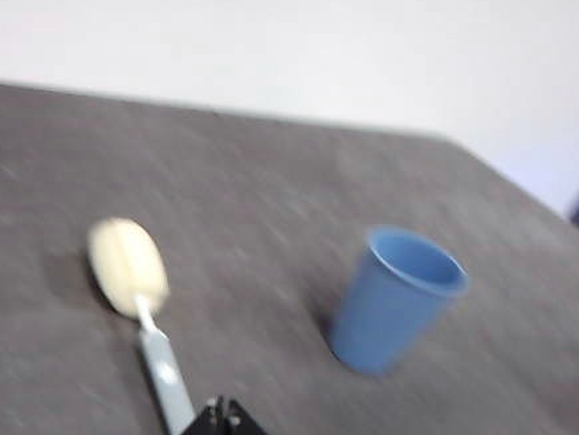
Prompt: left or right: which way does the grey handle go to reach the cup?
Response: Right.

Prompt: Would the fingertips move past the cup with the gripper advancing 10 cm?
Response: No.

Prompt: Regarding the picture, is the cup down or up from the grey handle?
Response: Up.

